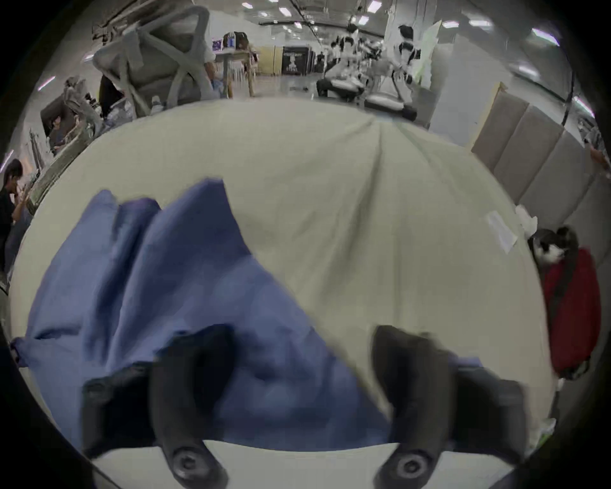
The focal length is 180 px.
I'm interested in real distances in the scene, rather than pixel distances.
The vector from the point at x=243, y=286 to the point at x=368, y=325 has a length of nine centimetres.
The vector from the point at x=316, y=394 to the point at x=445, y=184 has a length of thirty-four centimetres.
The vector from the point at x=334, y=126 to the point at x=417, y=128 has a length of thirty-seven centimetres.
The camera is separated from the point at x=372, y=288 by thirteen centimetres.
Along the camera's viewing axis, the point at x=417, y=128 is forty-five centimetres out.
